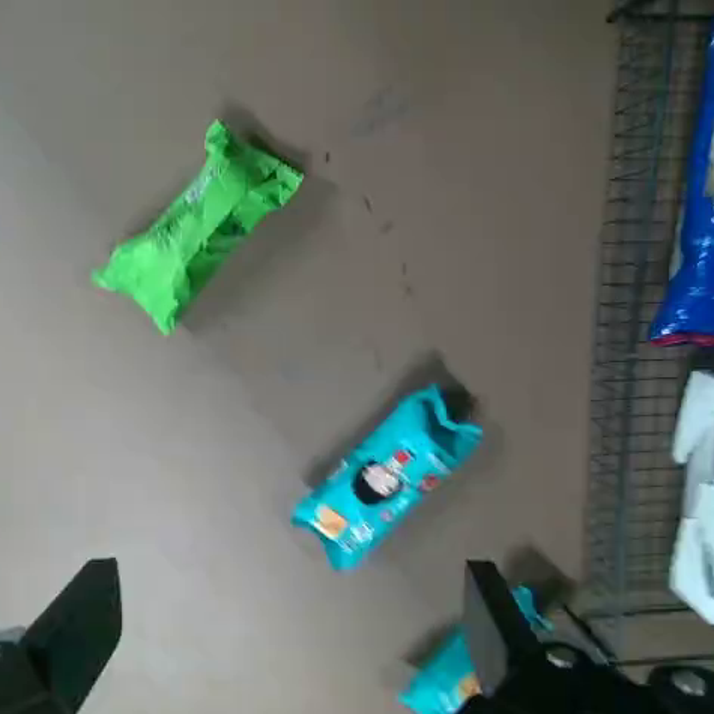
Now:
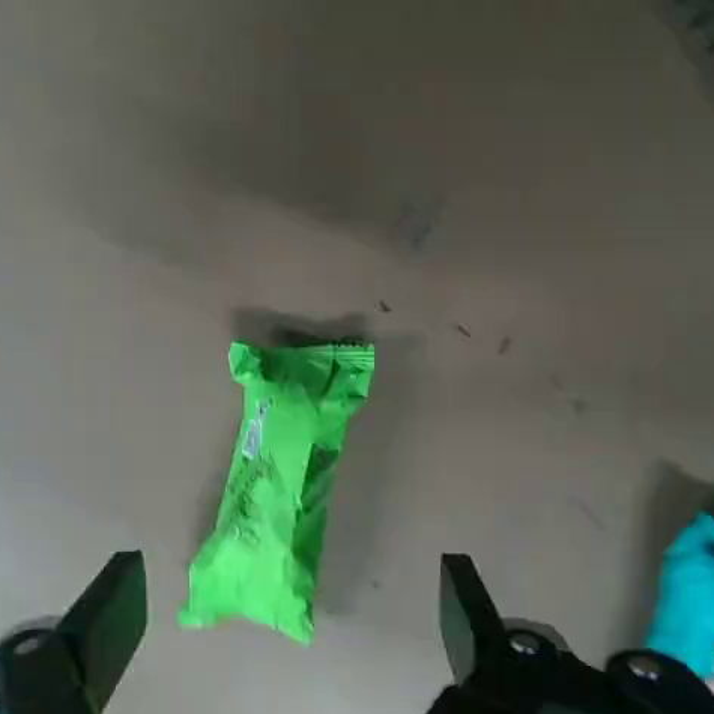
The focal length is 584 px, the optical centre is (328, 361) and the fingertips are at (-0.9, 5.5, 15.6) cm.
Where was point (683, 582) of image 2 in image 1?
[399, 413]
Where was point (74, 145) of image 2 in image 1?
out of view
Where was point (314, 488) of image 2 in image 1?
[220, 242]
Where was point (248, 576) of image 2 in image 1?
[150, 270]
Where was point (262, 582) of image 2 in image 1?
[156, 278]
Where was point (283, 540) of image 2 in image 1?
[183, 258]
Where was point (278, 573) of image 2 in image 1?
[170, 277]
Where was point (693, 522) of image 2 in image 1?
[427, 388]
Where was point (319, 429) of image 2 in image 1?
[241, 205]
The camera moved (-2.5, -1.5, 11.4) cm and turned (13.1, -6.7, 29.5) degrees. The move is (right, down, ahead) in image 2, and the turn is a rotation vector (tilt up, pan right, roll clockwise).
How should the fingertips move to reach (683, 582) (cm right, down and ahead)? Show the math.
Match in image 1: (399, 413)
Lens distortion: small
With the camera's turn undone = (399, 413) rotated by (-13.1, 6.7, -29.5) degrees = (524, 486)
Parallax in x = 524 - 683 = -159 px
Pixels from centre = 524 - 328 = 196 px
Depth = (focal length · move right - pixels from centre · move ahead) / parallax = (584 · (-2.5) - 196 · 11.4) / (-159) = (-1460 - 2234.4) / (-159) = -3694.4 / (-159) = 23.2 cm
Right of the camera ≈ 14.3 cm
Down from the camera ≈ 8.9 cm
Offset = (right, down, depth) - fingertips = (14.3, 8.9, 23.2) - (-0.9, 5.5, 15.6) = (15.2, 3.4, 7.6) cm
Between the fingers? no
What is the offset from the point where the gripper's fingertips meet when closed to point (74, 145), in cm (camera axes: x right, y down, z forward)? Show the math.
Match in image 1: out of view, so can't triangulate
Estimated depth ≈ 26.7 cm
Right of the camera ≈ -11.7 cm
Down from the camera ≈ -10.0 cm
Offset = (right, down, depth) - fingertips = (-11.7, -10.0, 26.7) - (-0.9, 5.5, 15.6) = (-10.8, -15.5, 11.1) cm
Between the fingers? no
